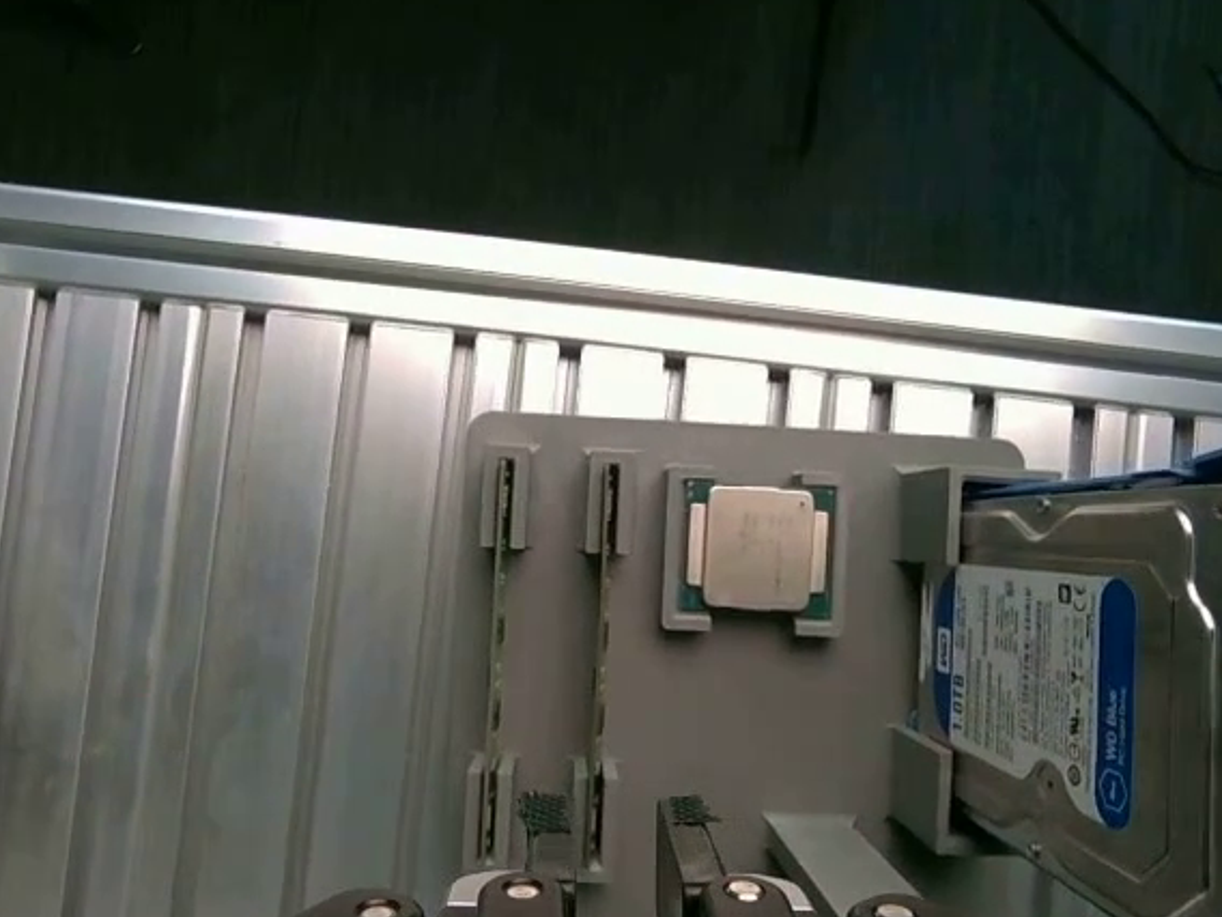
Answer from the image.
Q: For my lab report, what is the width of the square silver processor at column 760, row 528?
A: ~3.9 cm
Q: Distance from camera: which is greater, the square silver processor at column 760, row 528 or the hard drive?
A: the square silver processor
